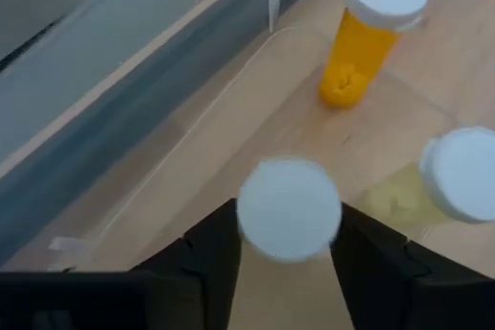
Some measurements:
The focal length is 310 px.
(1) Which appears later when sweeping across the photo from right to left, the white-capped amber medicine bottle seen at (385, 10) or the white cap seen at (474, 168)?
Solution: The white-capped amber medicine bottle
(2) If the white-capped amber medicine bottle seen at (385, 10) were pushed straight away from the small bottle seen at (465, 185), which way would it move from the camera's view, right or left?
Solution: Left
(3) To place a caption next to the white cap seen at (474, 168) outside the gap between the white cap seen at (474, 168) and the gripper, should it sit to the right or left of the white cap seen at (474, 168)?
Solution: Right
